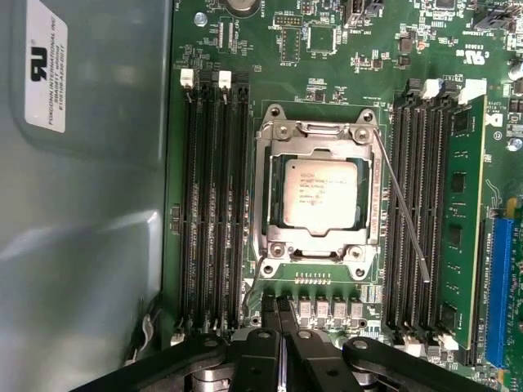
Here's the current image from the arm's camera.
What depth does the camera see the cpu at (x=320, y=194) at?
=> 19.0 centimetres from the camera.
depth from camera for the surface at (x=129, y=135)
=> Estimated at 14.3 centimetres.
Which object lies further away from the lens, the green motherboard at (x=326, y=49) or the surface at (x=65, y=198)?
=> The green motherboard at (x=326, y=49) is further.
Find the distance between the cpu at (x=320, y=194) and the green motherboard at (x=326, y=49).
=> About 8.9 centimetres, straight-line.
